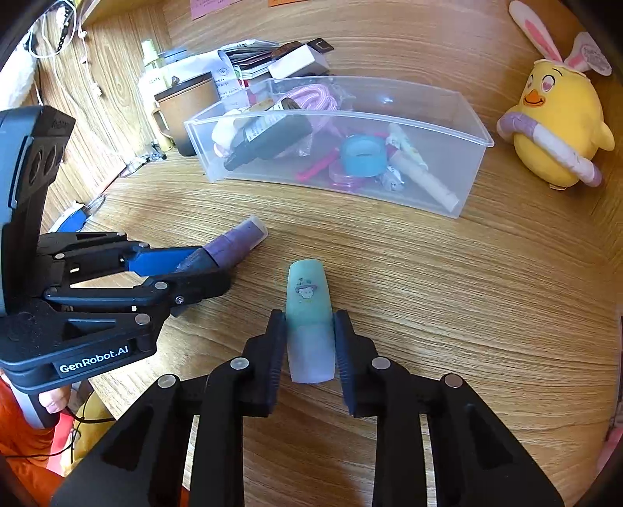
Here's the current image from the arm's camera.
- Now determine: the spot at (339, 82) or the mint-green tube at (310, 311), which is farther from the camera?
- the spot at (339, 82)
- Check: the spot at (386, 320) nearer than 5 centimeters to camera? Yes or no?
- no
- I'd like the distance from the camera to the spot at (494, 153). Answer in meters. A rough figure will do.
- approx. 0.23 meters
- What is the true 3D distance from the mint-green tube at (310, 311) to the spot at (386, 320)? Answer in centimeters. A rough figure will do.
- approx. 4 centimeters
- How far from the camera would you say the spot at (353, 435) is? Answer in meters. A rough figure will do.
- approx. 0.09 meters
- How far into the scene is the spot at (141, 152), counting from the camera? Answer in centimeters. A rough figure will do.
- approx. 38 centimeters
